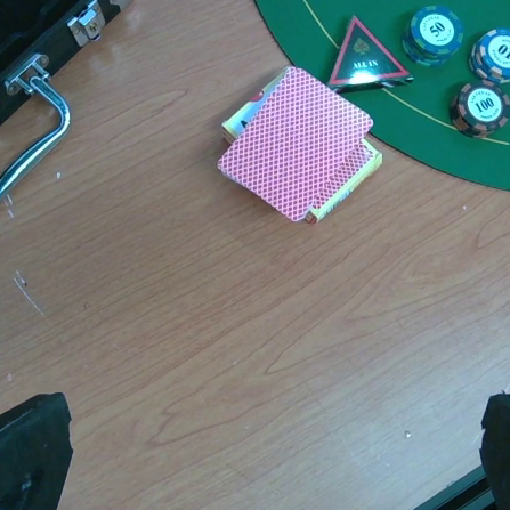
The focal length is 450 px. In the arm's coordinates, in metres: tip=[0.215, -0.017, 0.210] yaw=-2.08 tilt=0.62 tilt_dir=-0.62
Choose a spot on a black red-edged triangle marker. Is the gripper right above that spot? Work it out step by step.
Black red-edged triangle marker: at (364, 65)
Spot straight below the gripper: (251, 372)
Offset right in the image ≈ 0.079 m
Offset up in the image ≈ 0.218 m
Image right, in the arm's axes = (cos(yaw), sin(yaw)) = (cos(-2.08), sin(-2.08)) = (-0.487, -0.873)
Image up, in the arm's axes = (-sin(yaw), cos(yaw)) = (0.873, -0.487)
Move = offset right · image right + offset up · image up = 0.079 · (-0.487, -0.873) + 0.218 · (0.873, -0.487) = (0.152, -0.175) m
Target = tip + move = (0.215, -0.017) + (0.152, -0.175) = (0.367, -0.192) m
Distance to move = √(0.152² + (-0.175)²) = 0.232 m
Lined up (within 0.02 m)? 0.232 ≥ 0.02, so no
